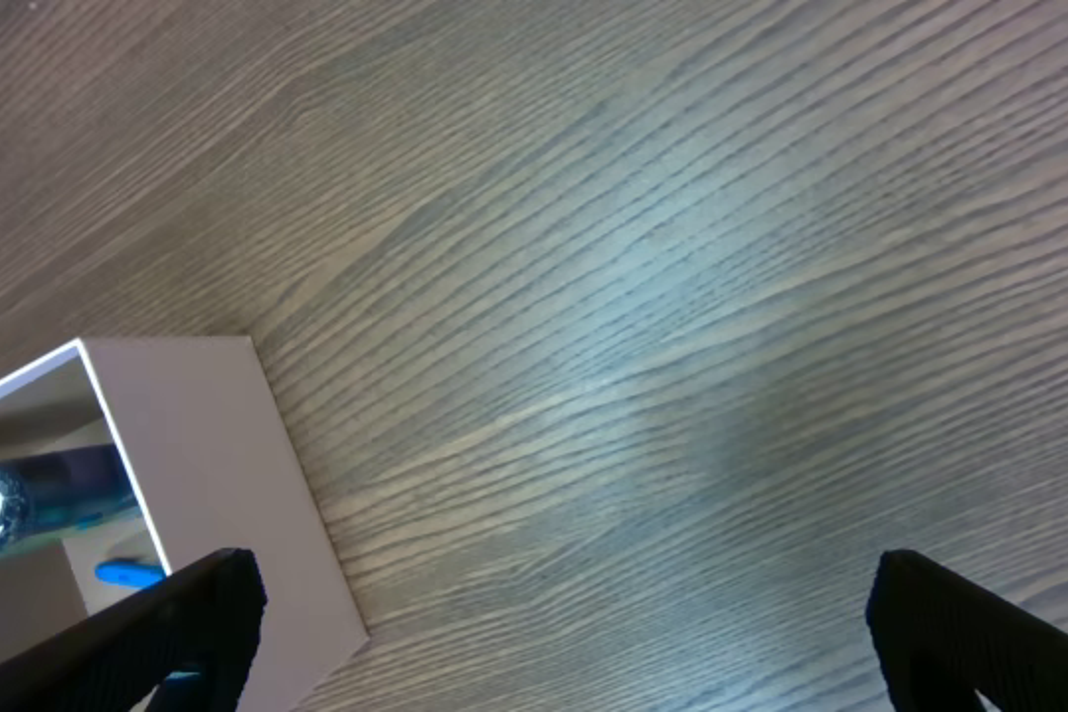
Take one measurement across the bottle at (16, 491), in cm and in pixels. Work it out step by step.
Physical span: about 4.3 cm
Edge pixels: (7, 462), (34, 545)
Span in pixels = sqrt((34 - 7)^2 + (545 - 462)^2) = 87 px
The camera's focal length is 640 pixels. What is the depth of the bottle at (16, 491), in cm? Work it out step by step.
Depth = focal length * physical span / span in pixels = 640 * 4.3 / 87 = 31.6 cm
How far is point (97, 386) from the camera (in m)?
0.266
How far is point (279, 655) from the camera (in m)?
0.291
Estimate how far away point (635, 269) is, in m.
0.316
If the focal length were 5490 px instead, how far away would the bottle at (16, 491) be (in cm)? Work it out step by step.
Depth = focal length * physical span / span in pixels = 5490 * 4.3 / 87 = 271.3 cm
